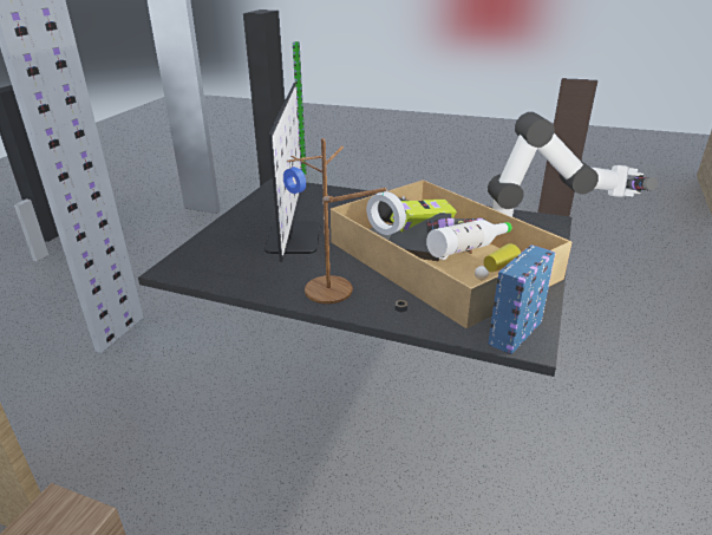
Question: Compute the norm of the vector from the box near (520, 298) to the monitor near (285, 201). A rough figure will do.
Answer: 0.7 metres

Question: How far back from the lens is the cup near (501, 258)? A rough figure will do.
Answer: 1.6 metres

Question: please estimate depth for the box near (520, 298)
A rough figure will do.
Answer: 1.3 metres

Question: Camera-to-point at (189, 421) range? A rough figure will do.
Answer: 2.2 metres

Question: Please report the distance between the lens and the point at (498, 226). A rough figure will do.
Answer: 1.7 metres

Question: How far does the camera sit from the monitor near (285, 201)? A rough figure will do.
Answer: 1.6 metres

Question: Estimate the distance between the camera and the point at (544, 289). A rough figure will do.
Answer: 1.4 metres

